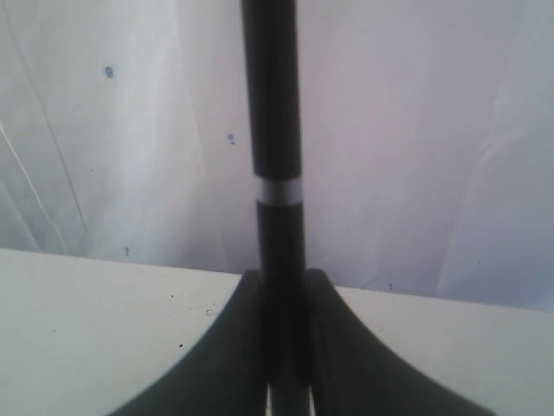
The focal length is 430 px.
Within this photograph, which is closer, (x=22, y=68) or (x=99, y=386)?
(x=99, y=386)

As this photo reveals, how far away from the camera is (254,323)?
0.090 m

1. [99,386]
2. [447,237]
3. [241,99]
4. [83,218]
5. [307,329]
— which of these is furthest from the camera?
[83,218]

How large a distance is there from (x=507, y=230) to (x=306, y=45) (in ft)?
0.843

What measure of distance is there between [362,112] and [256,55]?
0.915 feet

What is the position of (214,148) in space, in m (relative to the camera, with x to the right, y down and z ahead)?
(-0.056, -0.037, 0.382)

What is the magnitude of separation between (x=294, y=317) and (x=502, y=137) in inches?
12.14

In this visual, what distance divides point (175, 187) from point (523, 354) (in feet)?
1.060

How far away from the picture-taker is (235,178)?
1.311 ft

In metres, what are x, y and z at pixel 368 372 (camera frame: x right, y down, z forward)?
(0.015, 0.030, 0.070)

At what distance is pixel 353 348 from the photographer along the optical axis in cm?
7.8

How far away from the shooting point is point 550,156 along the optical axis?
34.7cm

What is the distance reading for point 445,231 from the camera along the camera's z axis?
0.416 metres

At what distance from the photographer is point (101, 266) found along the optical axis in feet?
1.230

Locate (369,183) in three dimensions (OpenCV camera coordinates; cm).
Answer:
(8.5, -0.6, 39.2)

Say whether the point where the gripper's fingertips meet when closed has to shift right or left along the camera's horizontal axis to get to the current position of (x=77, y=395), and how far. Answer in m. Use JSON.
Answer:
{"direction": "left", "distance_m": 0.136}

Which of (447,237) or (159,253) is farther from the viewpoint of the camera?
(159,253)

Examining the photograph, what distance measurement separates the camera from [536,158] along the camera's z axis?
1.148 feet

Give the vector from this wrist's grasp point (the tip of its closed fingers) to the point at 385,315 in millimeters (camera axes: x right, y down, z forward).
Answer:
(85, 65, 219)

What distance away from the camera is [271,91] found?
80 millimetres

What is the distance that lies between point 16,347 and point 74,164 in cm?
18.5

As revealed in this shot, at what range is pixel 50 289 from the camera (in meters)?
0.356

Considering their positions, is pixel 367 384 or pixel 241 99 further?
pixel 241 99

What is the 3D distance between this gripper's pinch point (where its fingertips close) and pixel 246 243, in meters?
0.333

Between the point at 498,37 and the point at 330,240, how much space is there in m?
0.235

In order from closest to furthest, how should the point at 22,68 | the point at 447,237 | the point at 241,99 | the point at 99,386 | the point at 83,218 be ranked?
the point at 99,386
the point at 241,99
the point at 22,68
the point at 447,237
the point at 83,218

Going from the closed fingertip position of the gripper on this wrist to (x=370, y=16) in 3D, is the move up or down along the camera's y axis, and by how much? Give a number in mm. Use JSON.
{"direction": "up", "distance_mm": 153}
